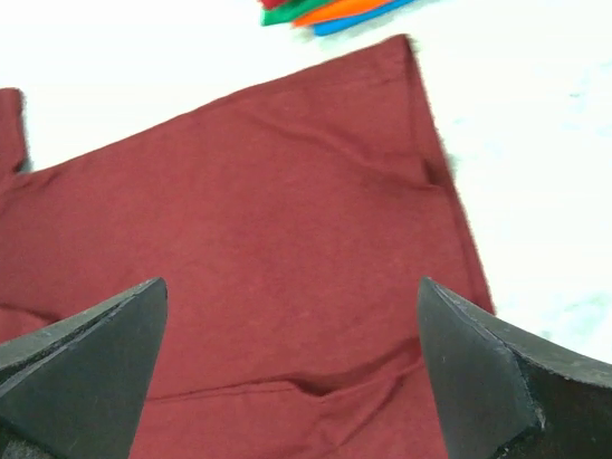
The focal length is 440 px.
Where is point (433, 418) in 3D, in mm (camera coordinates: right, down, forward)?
(85, 125, 287)

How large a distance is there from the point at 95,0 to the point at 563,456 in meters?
0.494

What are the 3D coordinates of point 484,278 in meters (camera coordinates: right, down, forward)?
(0.118, 0.033, 0.289)

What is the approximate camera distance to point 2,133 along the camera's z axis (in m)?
0.431

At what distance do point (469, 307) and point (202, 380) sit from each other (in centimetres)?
27.3

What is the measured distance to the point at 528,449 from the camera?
7.4 cm

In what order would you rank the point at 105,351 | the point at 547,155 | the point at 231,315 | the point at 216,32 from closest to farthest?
the point at 105,351
the point at 547,155
the point at 231,315
the point at 216,32

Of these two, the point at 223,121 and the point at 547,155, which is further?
the point at 223,121

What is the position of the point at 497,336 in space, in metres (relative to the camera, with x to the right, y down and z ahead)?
(0.041, 0.023, 0.093)

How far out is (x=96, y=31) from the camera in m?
0.411

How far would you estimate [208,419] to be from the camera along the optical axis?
333 mm

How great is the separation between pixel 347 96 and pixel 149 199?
0.185 meters

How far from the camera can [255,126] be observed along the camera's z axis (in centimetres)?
35.0

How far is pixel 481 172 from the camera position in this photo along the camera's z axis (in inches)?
11.72

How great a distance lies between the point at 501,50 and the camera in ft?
0.994

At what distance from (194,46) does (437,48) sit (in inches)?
7.91

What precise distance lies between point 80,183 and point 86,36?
14.3 centimetres

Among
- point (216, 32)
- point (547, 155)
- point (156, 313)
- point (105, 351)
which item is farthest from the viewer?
point (216, 32)

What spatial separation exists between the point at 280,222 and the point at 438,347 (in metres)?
0.220

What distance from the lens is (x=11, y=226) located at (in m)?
0.414

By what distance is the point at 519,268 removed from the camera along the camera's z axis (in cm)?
28.4

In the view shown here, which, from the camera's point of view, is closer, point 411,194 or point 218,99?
point 411,194

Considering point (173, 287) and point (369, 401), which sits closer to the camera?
point (369, 401)
